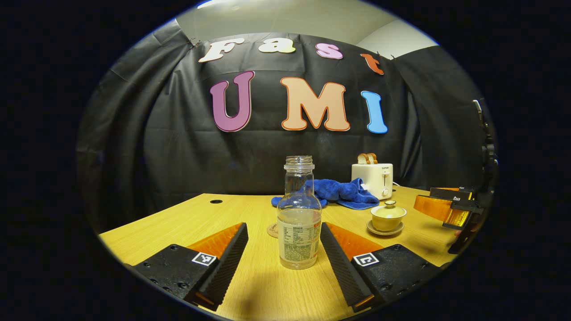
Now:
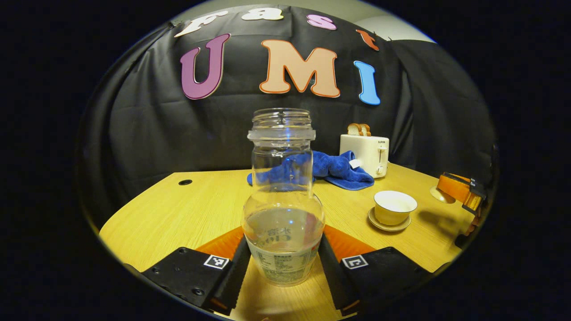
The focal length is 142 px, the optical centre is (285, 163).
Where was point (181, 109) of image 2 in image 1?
[214, 138]
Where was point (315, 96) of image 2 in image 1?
[328, 131]
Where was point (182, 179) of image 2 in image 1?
[212, 198]
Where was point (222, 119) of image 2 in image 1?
[251, 151]
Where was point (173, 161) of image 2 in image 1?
[204, 182]
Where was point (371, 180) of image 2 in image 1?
[376, 201]
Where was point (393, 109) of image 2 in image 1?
[401, 135]
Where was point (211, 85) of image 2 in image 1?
[242, 121]
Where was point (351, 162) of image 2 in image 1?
[360, 187]
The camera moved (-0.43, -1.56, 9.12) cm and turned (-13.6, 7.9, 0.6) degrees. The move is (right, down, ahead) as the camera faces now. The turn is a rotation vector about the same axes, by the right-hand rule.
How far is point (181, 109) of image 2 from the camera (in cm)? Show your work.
In image 1: (214, 138)
Lens distortion: too large to triangulate
Depth by eye ~ 40.9 cm
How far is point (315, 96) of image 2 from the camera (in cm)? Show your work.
In image 1: (328, 131)
Lens distortion: too large to triangulate
Depth by eye ~ 50.1 cm
